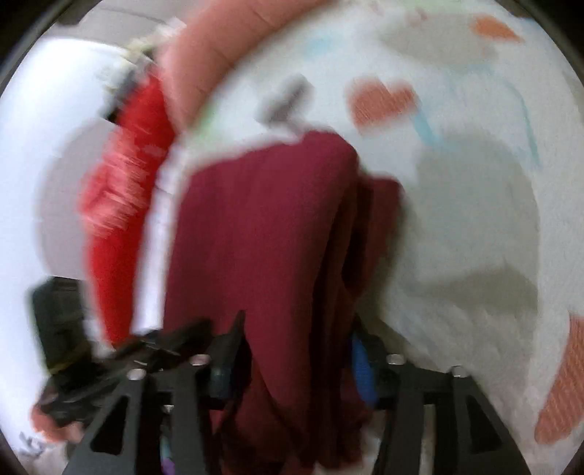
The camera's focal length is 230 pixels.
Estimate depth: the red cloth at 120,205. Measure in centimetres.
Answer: ~42.3 centimetres.
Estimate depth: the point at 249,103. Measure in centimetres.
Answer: ~27.6 centimetres.
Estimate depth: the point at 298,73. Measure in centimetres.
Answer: ~21.3 centimetres.
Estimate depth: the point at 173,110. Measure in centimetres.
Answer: ~33.7 centimetres.
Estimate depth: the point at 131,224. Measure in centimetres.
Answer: ~44.1 centimetres.
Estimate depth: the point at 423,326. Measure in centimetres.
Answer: ~11.4 centimetres.
